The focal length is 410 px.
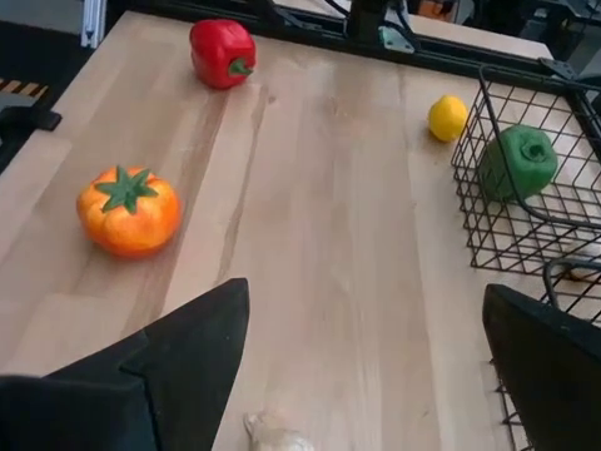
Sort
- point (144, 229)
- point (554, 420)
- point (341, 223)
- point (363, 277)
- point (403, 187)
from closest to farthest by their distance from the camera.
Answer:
point (554, 420), point (144, 229), point (363, 277), point (341, 223), point (403, 187)

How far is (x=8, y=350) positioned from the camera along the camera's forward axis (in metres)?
0.316

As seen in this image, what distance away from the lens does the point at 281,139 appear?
0.496 m

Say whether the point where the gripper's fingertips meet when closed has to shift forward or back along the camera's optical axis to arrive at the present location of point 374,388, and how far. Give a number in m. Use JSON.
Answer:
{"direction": "forward", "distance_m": 0.219}

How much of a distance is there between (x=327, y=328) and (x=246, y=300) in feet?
0.866

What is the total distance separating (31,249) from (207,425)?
1.173ft

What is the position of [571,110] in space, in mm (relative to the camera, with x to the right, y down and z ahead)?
(450, -190, 635)

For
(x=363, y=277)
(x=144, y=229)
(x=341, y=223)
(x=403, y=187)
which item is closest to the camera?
(x=144, y=229)

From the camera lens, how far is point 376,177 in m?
0.478

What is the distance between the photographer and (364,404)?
1.046 feet

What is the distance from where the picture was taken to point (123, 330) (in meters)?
0.334

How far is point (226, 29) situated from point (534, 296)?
46.5 centimetres

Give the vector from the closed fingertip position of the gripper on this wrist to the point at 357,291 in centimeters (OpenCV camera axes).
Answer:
(3.5, 4.3, 27.3)

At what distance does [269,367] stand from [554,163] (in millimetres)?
370

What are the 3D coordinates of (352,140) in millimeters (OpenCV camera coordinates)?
(67, -107, 512)

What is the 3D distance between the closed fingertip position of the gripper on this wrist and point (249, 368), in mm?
245

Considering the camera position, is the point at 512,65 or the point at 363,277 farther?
the point at 512,65

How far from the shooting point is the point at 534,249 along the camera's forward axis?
44.0 cm

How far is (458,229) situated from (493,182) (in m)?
0.074

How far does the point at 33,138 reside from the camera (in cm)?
44.6

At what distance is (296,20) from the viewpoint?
2.074 feet

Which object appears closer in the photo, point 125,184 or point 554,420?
point 554,420

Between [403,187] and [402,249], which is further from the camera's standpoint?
[403,187]

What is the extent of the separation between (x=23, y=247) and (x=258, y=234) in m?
0.202

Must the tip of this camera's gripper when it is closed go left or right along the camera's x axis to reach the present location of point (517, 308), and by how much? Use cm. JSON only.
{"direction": "right", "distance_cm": 2.9}

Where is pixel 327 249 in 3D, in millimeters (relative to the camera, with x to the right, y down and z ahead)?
(28, 24, 405)

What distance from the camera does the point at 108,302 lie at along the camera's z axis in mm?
346
